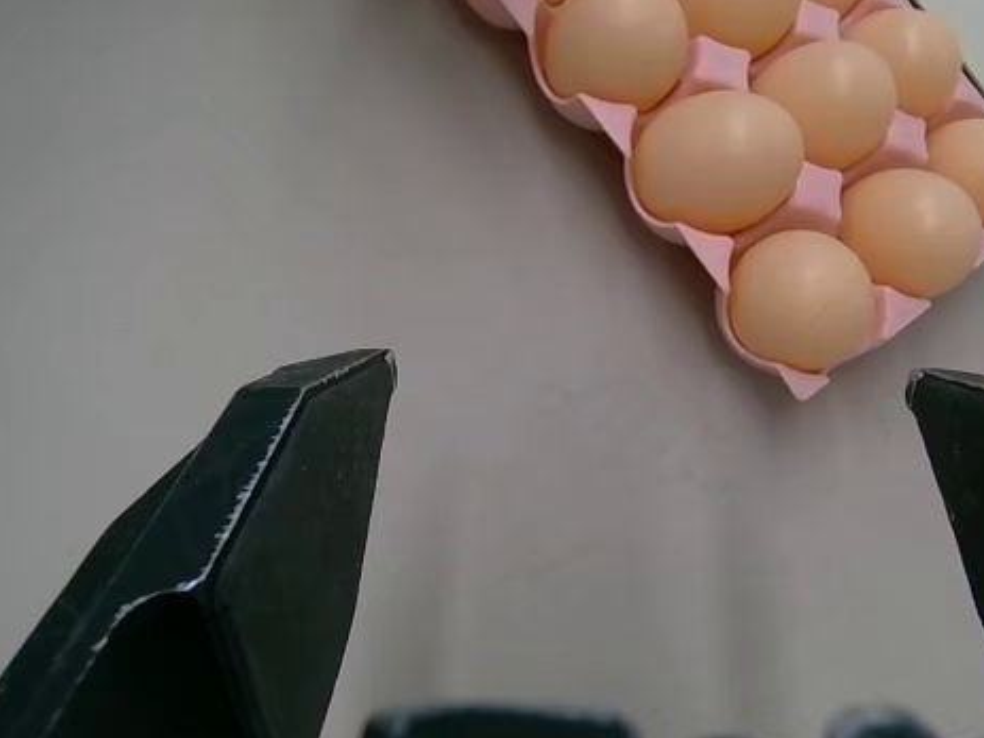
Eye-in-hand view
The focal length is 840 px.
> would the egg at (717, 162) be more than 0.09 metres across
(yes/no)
No.
